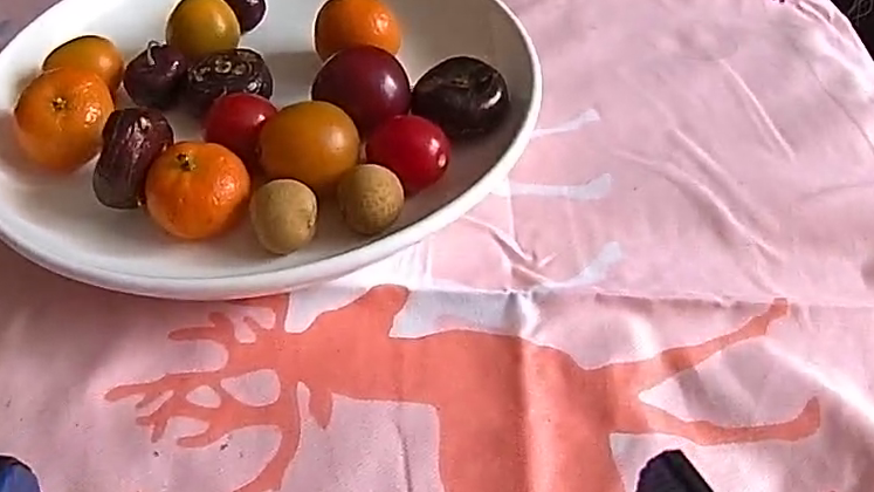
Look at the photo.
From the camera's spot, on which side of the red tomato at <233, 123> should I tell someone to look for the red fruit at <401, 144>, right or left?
right
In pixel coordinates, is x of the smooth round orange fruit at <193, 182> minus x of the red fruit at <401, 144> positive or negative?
negative
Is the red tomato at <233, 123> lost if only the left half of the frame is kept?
no
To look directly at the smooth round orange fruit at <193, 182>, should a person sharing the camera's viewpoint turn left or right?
left
